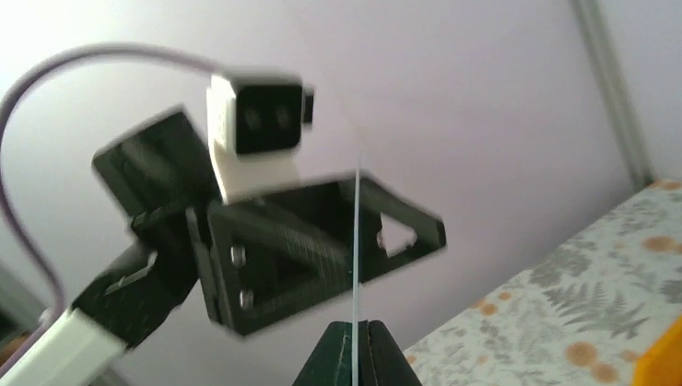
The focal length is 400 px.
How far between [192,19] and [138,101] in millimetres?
140

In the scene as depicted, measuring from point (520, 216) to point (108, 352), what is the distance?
0.683m

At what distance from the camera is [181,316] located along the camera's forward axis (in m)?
0.672

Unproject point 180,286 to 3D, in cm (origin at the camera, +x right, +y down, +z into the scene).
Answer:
(-11.4, 6.6, 28.1)

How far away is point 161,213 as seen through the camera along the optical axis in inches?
10.37

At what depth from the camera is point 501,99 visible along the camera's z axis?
676mm

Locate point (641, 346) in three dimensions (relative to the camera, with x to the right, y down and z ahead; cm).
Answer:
(39.0, 20.0, 49.1)

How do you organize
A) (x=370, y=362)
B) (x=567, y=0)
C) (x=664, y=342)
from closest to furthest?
1. (x=370, y=362)
2. (x=664, y=342)
3. (x=567, y=0)

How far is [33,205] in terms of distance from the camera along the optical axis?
58.9cm

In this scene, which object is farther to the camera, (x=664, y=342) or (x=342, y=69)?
(x=342, y=69)

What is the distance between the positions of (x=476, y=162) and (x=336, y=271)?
0.612 meters

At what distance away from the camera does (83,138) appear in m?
0.579

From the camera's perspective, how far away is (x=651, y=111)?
673mm

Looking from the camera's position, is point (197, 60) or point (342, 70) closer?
point (197, 60)

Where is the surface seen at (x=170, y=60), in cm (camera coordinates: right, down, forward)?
(-24.3, -18.9, 57.3)

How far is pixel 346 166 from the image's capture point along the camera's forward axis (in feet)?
2.154

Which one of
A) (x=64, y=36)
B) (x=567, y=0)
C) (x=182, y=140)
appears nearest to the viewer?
(x=182, y=140)

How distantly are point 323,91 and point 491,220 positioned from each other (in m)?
0.390

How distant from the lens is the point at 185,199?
25.9 cm

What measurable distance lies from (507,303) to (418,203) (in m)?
0.233

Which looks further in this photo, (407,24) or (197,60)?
(407,24)

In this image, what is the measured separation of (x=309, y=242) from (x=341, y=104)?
507 millimetres

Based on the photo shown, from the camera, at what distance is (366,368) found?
70mm
